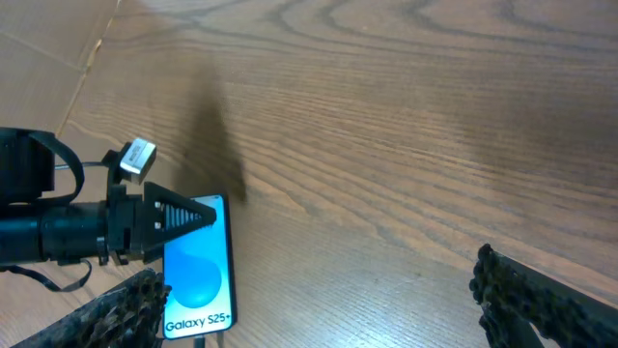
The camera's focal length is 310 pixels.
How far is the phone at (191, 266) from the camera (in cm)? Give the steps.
Actual span ≈ 7.6 cm
Edge pixels: (163, 269), (232, 264)
Span in pixels = √((232 − 163)² + (269 − 264)²) = 69 px
Depth = focal length × actual span / span in pixels = 310 × 7.6 / 69 = 34.1 cm
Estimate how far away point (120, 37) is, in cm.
67.9
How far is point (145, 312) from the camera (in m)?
0.083
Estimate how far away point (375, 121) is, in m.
0.329
